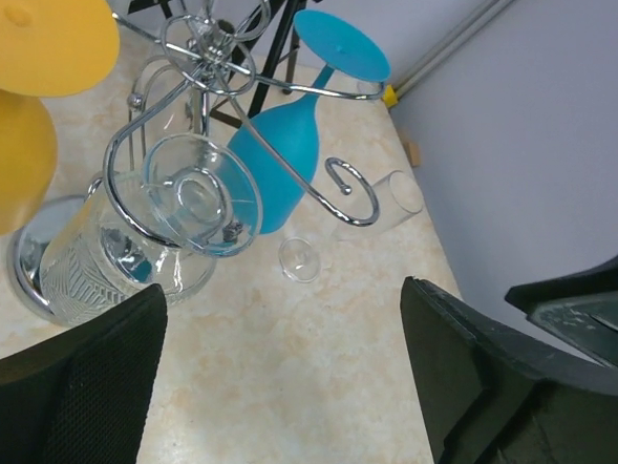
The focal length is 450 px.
Between point (x=578, y=280) and point (x=129, y=459), the one lying at greater depth is point (x=578, y=280).
Along the camera's viewing axis, point (x=97, y=226) is 19 centimeters out.
The depth at point (x=514, y=319) is 85 centimeters.
